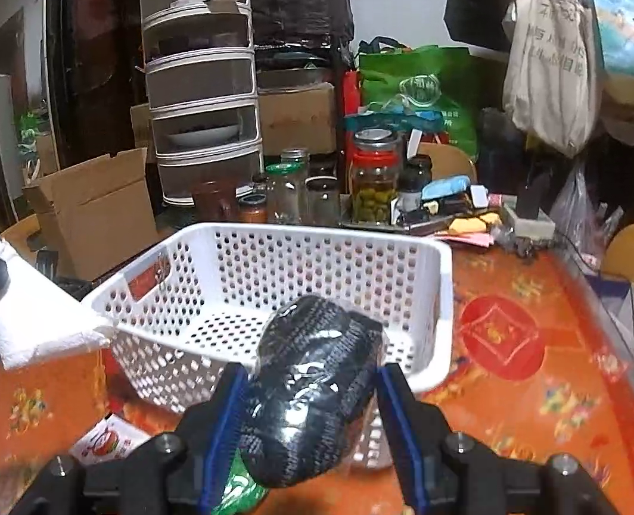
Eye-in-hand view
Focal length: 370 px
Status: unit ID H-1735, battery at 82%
Operator: Okay, the surface at (x=95, y=106) versus the spot located at (x=35, y=320): which one's closer to the camera?
Robot: the spot located at (x=35, y=320)
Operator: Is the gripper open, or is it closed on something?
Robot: Closed on a wrapped black item
Operator: Where along the depth axis is the surface at (x=606, y=275), counting from the camera?
Robot: about 0.547 meters
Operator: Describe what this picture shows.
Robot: A gripper holds a black item wrapped in clear plastic in front of a white perforated basket on an orange patterned table, with jars, boxes, drawers and bags behind it.
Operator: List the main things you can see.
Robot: White basket, plastic-wrapped black item, glass jars, cardboard boxes, stacked drawers, green bag, hanging tote bag, orange table
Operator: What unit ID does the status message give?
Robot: The unit ID is H-1735.
Operator: Tell me the distance from the viewpoint to the surface at (x=55, y=406).
Robot: about 0.312 meters
